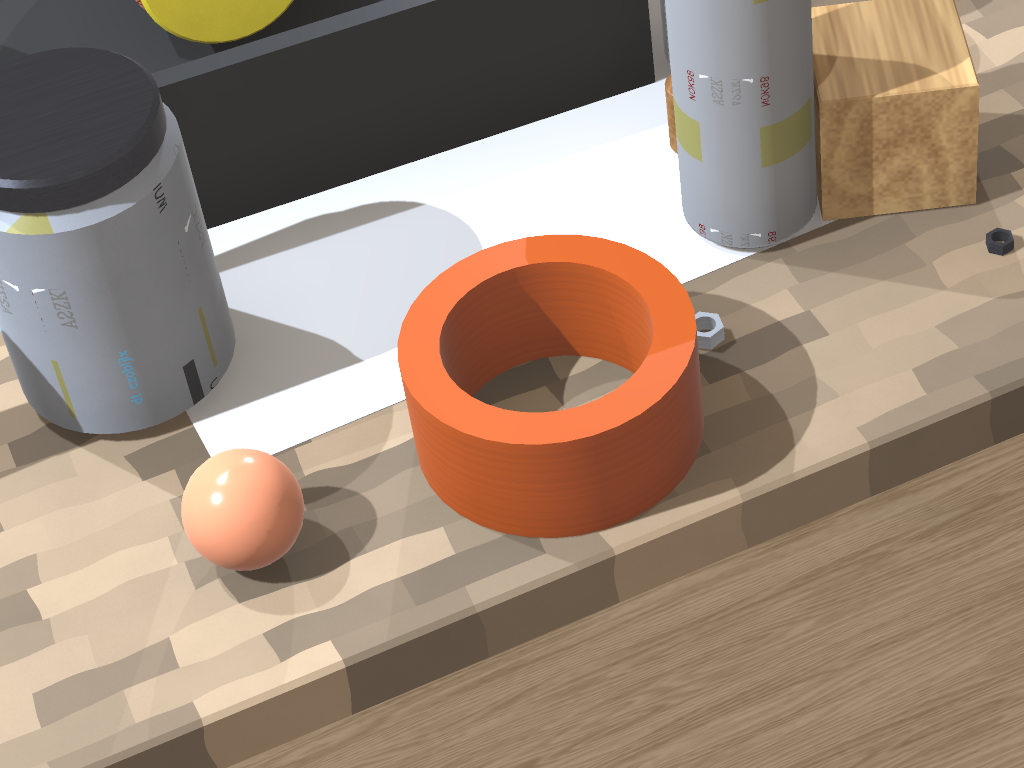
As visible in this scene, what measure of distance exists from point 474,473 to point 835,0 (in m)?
0.33

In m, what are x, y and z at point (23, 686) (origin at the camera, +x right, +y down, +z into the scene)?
(-0.167, 0.104, 0.808)

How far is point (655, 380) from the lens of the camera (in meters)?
0.81

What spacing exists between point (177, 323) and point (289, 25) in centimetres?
24.0

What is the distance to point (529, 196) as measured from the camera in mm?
958

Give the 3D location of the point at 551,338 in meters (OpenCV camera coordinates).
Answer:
(0.015, -0.017, 0.884)

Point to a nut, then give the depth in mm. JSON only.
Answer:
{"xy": [712, 325], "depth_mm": 889}

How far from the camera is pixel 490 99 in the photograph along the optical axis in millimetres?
975

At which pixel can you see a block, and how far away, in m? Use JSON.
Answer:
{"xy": [893, 108], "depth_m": 0.888}

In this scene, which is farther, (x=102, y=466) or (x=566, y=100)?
(x=566, y=100)

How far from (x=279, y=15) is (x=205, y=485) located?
11.88 inches

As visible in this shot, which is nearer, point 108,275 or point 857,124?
point 108,275

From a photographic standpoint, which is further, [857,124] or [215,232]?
[215,232]

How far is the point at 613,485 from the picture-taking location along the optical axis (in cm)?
81.4

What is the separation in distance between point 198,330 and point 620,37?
0.23m

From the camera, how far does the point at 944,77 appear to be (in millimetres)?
886

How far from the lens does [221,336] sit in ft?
2.92

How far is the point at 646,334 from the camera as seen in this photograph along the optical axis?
85.1 cm

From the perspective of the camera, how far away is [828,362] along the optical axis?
87.3 centimetres
